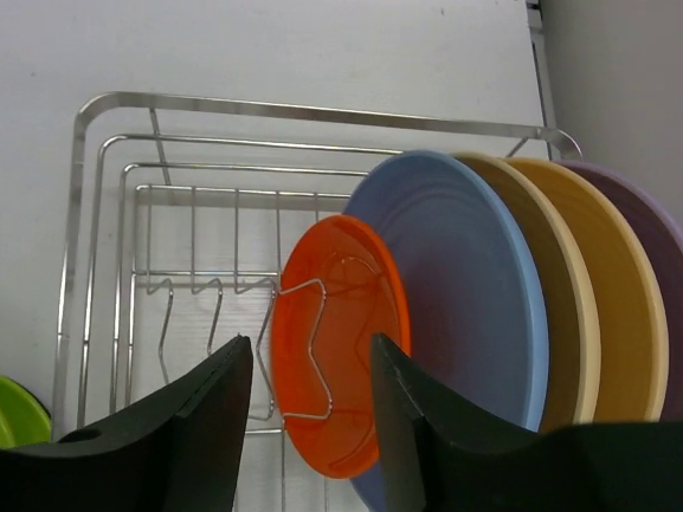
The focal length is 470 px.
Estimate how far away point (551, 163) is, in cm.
21.9
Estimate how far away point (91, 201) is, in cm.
33.9
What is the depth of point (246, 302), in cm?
34.9
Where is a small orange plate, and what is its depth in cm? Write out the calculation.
Position in the image: (348, 387)
Edge pixels: (340, 214), (340, 478)
Span in the image = 478 - 214 = 264 px
Actual span ≈ 14.2 cm
Distance from the camera = focal length × actual span / span in the image = 470 × 14.2 / 264 = 25.3 cm
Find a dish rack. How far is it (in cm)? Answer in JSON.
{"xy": [301, 109], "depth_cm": 26.7}
